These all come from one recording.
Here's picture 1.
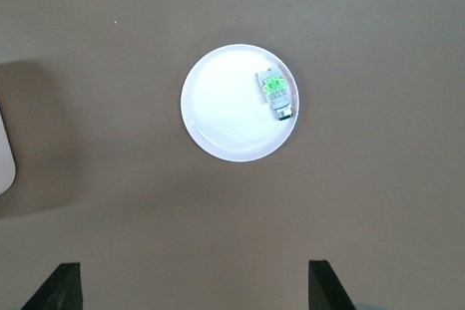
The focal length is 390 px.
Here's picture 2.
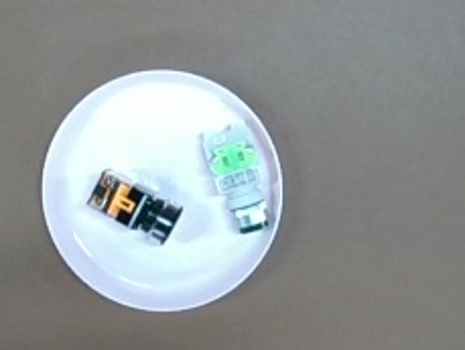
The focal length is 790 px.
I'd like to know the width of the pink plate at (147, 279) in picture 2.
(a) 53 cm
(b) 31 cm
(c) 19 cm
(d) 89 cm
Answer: (c)
